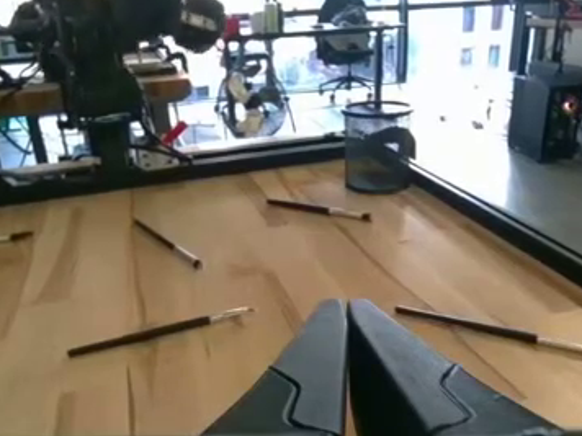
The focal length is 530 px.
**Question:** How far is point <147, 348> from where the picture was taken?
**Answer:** Roughly 38.4 centimetres

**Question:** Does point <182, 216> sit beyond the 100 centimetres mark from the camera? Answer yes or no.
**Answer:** No

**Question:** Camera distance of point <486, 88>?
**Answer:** Roughly 460.4 centimetres

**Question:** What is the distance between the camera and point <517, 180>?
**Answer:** Roughly 306.3 centimetres

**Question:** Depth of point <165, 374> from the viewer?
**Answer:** Roughly 35.6 centimetres

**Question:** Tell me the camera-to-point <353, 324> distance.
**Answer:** Roughly 9.1 centimetres

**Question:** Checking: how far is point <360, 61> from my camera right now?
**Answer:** Roughly 471.5 centimetres

